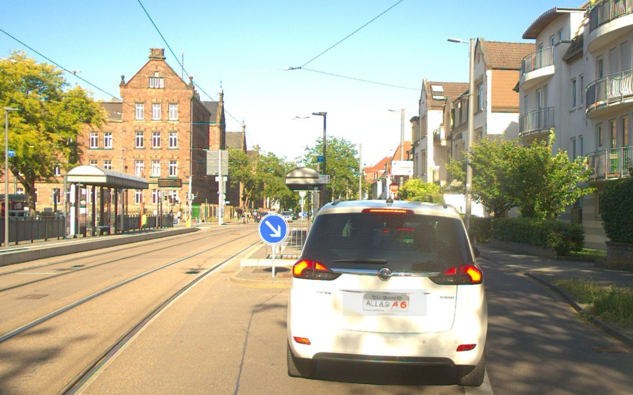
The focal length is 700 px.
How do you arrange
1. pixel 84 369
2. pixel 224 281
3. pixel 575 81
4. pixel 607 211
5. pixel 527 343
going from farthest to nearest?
1. pixel 575 81
2. pixel 607 211
3. pixel 224 281
4. pixel 527 343
5. pixel 84 369

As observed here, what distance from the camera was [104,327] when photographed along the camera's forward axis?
31.1 ft

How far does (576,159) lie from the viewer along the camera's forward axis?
28.8 metres

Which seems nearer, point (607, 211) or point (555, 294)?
point (555, 294)

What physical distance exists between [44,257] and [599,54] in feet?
75.7

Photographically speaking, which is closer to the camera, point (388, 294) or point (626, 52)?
point (388, 294)

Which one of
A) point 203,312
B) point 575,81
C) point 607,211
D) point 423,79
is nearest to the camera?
point 203,312

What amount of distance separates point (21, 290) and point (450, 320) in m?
10.6

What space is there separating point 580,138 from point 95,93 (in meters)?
39.3

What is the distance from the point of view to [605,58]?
28.9m

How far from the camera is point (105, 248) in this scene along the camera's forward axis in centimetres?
2904

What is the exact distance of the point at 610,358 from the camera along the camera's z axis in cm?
765

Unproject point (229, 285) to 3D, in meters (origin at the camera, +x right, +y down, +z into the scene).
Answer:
(-1.79, 1.74, 14.57)

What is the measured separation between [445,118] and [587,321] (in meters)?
56.8

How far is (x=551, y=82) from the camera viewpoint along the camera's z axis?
35.3m

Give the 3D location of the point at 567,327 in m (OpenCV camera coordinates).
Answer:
(3.59, 1.77, 9.80)

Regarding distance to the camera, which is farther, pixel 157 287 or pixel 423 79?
pixel 423 79

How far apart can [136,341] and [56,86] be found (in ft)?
181

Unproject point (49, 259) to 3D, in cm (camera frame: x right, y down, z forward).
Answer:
(-828, 185, 2228)

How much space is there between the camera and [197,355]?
754 cm

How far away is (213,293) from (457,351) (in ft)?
26.7

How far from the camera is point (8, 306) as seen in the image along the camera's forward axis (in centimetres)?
1146

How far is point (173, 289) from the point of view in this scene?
13.9 meters
